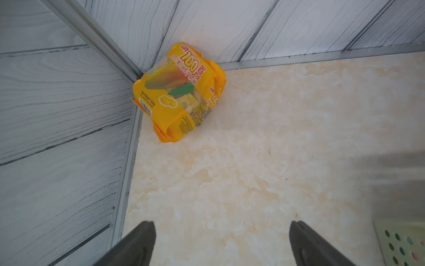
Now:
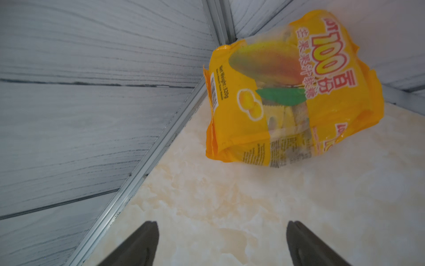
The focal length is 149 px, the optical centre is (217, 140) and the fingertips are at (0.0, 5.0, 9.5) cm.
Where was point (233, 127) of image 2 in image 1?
[166, 116]
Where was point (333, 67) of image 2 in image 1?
[195, 66]
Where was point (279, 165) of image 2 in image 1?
[200, 123]
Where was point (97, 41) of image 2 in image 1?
[50, 115]
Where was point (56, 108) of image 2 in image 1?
[40, 171]
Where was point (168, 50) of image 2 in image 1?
[99, 101]
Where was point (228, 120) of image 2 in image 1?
[161, 114]
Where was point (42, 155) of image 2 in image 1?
[43, 212]
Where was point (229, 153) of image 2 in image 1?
[173, 135]
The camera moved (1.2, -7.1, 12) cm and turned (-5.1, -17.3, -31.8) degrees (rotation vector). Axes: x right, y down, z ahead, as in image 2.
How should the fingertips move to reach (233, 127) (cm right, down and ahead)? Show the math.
Match in image 1: (166, 116)
Lens distortion: small
Corrected for the turn = (166, 116) rotated by (5.1, 17.3, 31.8) degrees = (233, 93)
Parallax in y = 93 - 127 = -34 px
Pixels from centre = 93 - 140 = -47 px
Depth = (focal length * move down - pixels from centre * move ahead) / parallax = (149 * (-7.1) - (-47) * 12) / (-34) = (-1057.9 - (-564)) / (-34) = -493.9 / (-34) = 14.5 cm
Right of the camera = (x - centre x) * depth / focal length = (233 - 217) * 14.5 / 149 = 1.6 cm
Down from the camera = (y - centre y) * depth / focal length = (127 - 140) * 14.5 / 149 = -1.3 cm
Offset = (right, down, depth) - fingertips = (1.6, -1.3, 14.5) - (0.0, 5.0, 9.5) = (1.6, -6.3, 5.0) cm
Between the fingers? no
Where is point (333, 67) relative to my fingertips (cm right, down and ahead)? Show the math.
Match in image 1: (195, 66)
Lens distortion: small, but non-square pixels can throw off triangulation
Estimated depth: about 13.7 cm
Right of the camera: about 10.7 cm
Down from the camera: about -6.3 cm
Offset = (right, down, depth) - fingertips = (10.7, -6.3, 13.7) - (0.0, 5.0, 9.5) = (10.7, -11.3, 4.2) cm
Between the fingers? no
